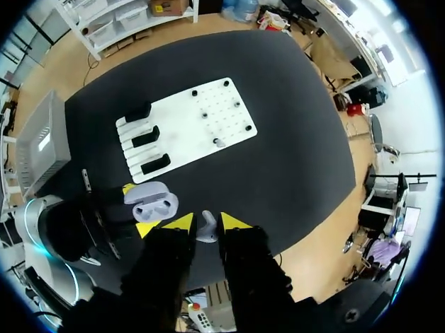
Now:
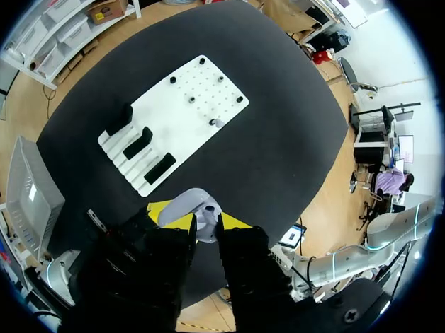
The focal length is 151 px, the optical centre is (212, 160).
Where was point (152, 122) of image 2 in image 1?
[164, 124]
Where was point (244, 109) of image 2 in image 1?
[250, 139]
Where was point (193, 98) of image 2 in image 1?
[206, 114]
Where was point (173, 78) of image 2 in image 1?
[195, 92]
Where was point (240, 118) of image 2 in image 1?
[244, 145]
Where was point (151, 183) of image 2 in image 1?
[144, 174]
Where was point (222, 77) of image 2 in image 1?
[239, 103]
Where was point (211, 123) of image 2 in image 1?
[214, 141]
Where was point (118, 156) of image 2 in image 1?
[127, 142]
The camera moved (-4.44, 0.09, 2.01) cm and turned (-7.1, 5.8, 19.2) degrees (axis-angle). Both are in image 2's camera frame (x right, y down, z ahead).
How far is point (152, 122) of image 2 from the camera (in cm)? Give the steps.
Match in image 1: (164, 124)
Lens distortion: too large to triangulate
Estimated depth ≈ 26.4 cm
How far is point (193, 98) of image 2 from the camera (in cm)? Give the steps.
Match in image 1: (206, 114)
Lens distortion: too large to triangulate
Estimated depth ≈ 27.2 cm
